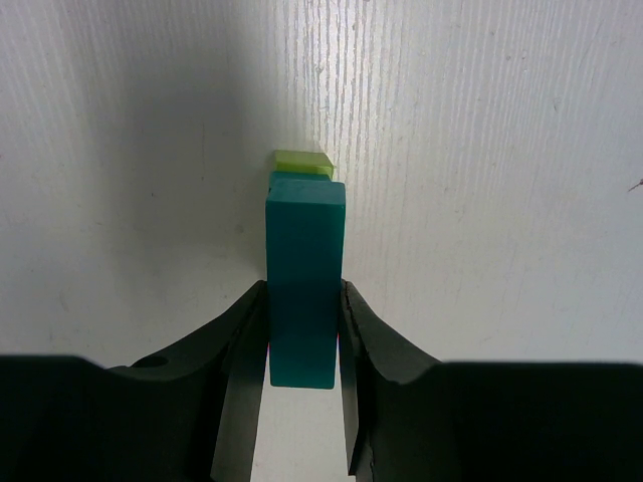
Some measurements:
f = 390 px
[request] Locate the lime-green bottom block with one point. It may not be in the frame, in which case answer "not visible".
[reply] (303, 161)
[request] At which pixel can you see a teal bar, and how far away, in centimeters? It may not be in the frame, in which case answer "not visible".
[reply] (303, 262), 13.1 centimeters
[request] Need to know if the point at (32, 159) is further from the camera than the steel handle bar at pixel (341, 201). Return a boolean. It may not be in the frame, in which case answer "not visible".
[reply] not visible
